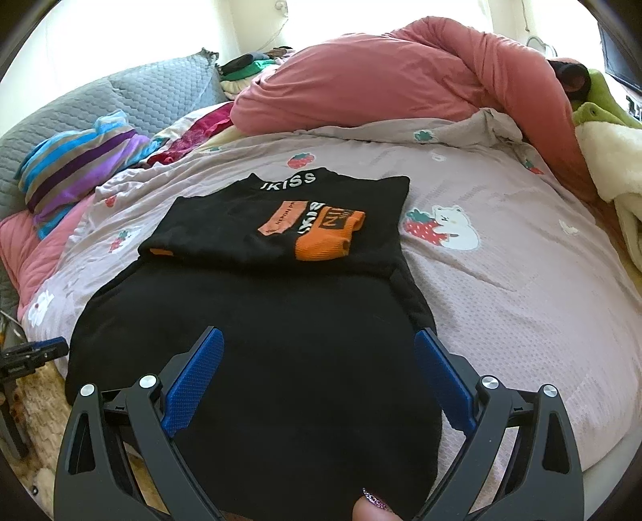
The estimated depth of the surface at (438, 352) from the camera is 0.088 meters.
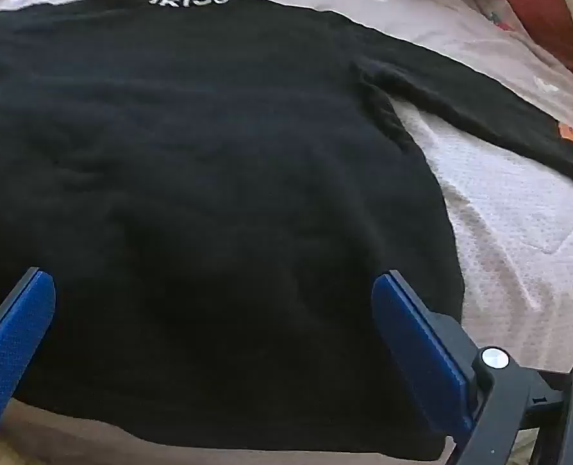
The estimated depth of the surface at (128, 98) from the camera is 0.257 meters.
